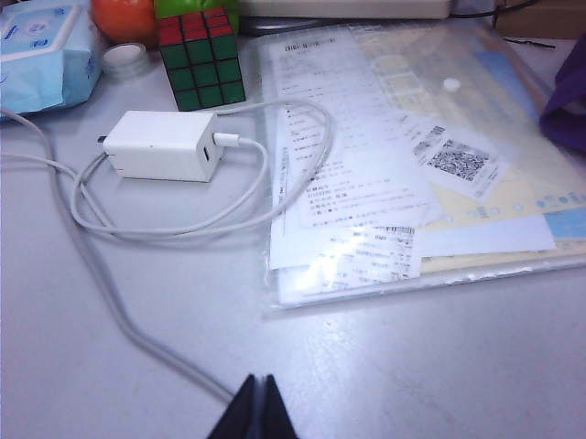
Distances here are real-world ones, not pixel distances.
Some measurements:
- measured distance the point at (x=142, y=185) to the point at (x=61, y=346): 12.0 cm
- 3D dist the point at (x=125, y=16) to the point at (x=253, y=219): 28.1 cm
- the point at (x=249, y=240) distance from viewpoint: 24.6 cm
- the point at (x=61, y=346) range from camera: 21.1 cm
